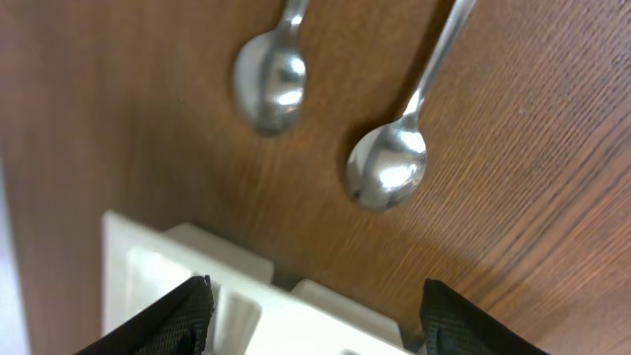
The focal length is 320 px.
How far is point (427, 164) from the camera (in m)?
0.184
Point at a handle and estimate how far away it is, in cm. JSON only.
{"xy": [419, 95], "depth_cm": 16.9}
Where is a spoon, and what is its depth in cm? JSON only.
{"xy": [270, 70], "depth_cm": 18.0}
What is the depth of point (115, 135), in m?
0.238
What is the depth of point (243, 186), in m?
0.225
